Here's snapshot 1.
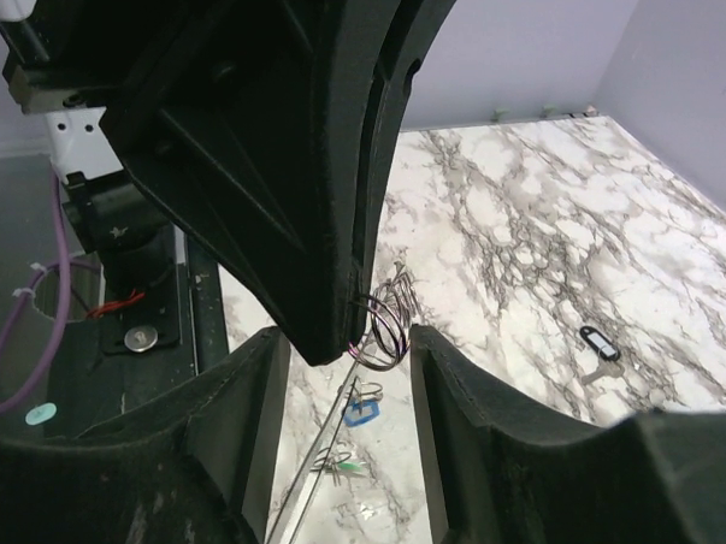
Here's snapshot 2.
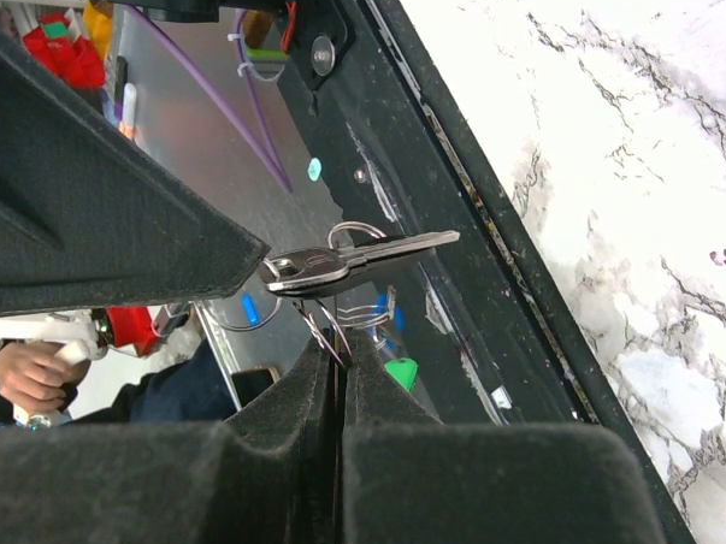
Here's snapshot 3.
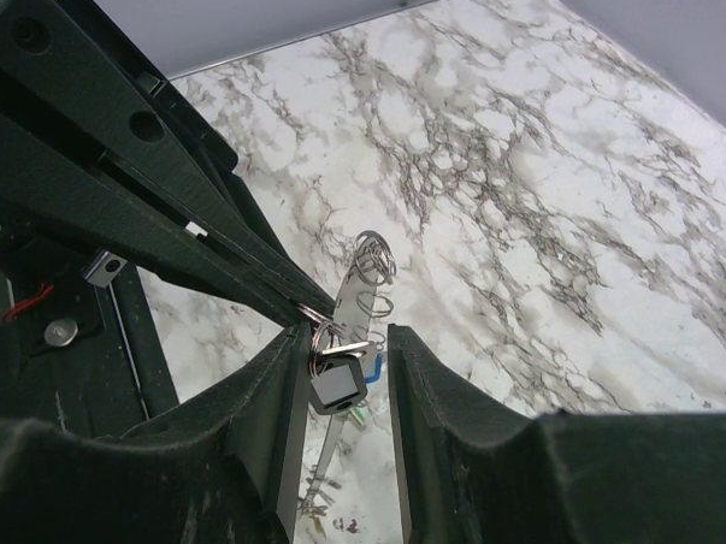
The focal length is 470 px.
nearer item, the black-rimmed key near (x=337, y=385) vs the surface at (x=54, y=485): surface at (x=54, y=485)
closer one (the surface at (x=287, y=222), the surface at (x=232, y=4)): surface at (x=287, y=222)
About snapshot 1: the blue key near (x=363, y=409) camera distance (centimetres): 42.5
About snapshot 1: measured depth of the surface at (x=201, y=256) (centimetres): 54.3
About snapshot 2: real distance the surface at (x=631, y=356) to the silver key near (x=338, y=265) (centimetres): 21.2
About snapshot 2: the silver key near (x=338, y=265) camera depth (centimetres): 12.9
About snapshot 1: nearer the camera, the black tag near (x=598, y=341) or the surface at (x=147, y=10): surface at (x=147, y=10)
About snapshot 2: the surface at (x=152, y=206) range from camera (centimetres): 9.1
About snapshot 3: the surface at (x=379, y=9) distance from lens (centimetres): 76.0
